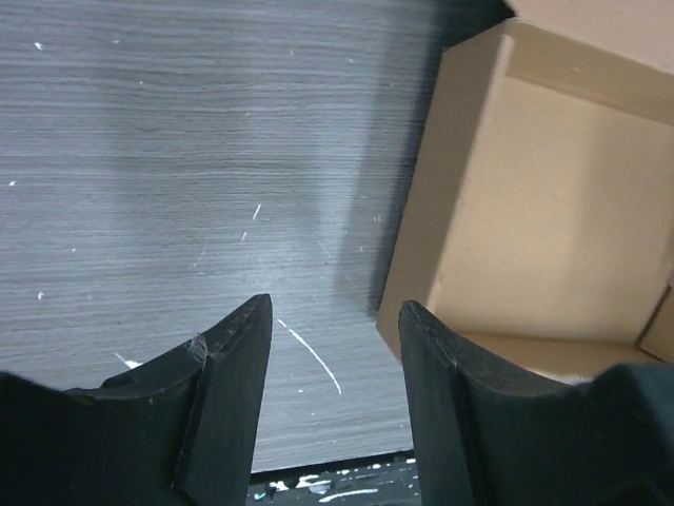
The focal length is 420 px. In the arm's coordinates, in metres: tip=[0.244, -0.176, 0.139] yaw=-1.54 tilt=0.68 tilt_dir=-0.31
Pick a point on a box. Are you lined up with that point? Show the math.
Box: at (534, 245)
Where the gripper would land, going straight down: (282, 235)
Gap right in the image ~ 0.188 m
Gap up in the image ~ -0.015 m
Image right, in the arm's axes = (cos(yaw), sin(yaw)) = (cos(-1.54), sin(-1.54)) = (0.031, -1.000)
Image up, in the arm's axes = (-sin(yaw), cos(yaw)) = (1.000, 0.031)
Move = gap right * image right + gap up * image up = 0.188 * (0.031, -1.000) + (-0.015) * (1.000, 0.031) = (-0.009, -0.188) m
Target = tip + move = (0.244, -0.176) + (-0.009, -0.188) = (0.235, -0.364) m
Length of the move = sqrt((-0.009)**2 + (-0.188)**2) = 0.188 m
Lined up (within 0.02 m)? 0.188 >= 0.02, so no
